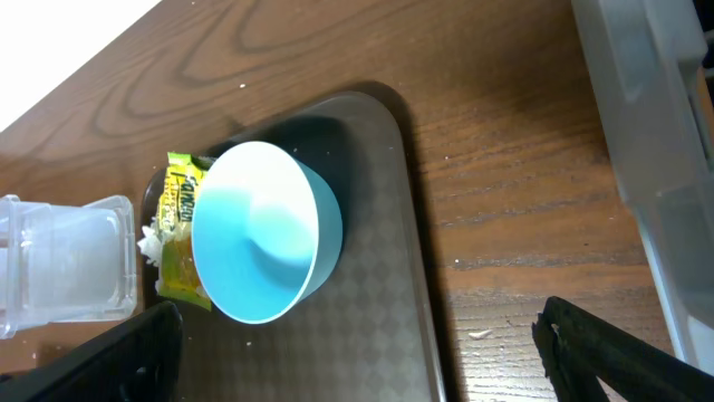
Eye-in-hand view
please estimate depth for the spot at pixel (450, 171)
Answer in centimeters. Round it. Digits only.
22
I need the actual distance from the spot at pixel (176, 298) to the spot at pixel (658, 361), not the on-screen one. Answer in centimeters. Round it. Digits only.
38
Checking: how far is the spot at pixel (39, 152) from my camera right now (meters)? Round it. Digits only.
0.58
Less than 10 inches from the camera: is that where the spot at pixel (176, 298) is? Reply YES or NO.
NO
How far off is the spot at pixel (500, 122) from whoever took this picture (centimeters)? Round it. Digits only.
21
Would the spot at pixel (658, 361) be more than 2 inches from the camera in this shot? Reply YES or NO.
YES
